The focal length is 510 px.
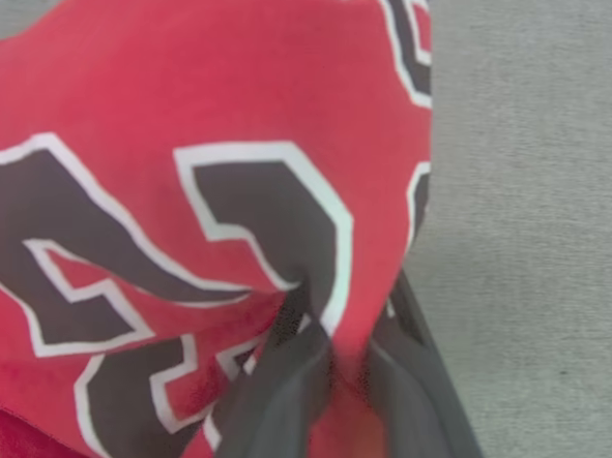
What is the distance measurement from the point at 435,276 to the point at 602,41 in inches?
6.51

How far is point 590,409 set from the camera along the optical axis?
8.11 inches

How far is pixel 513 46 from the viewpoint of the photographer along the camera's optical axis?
0.822 feet

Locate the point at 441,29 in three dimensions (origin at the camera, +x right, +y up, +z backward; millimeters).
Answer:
(69, 102, -249)

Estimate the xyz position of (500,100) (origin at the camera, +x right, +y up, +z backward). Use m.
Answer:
(0.095, 0.062, -0.241)

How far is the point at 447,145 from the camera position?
231mm

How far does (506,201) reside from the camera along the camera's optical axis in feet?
0.744

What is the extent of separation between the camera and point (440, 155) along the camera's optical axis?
9.02 inches

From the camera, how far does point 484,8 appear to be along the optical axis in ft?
0.841

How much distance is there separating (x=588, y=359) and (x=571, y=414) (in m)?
0.024

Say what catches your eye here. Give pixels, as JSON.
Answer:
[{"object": "garment", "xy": [163, 147]}]

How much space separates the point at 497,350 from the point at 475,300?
2.1 centimetres

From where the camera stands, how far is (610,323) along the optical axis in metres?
0.216

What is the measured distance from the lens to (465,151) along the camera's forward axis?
231mm

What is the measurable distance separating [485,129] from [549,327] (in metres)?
0.092
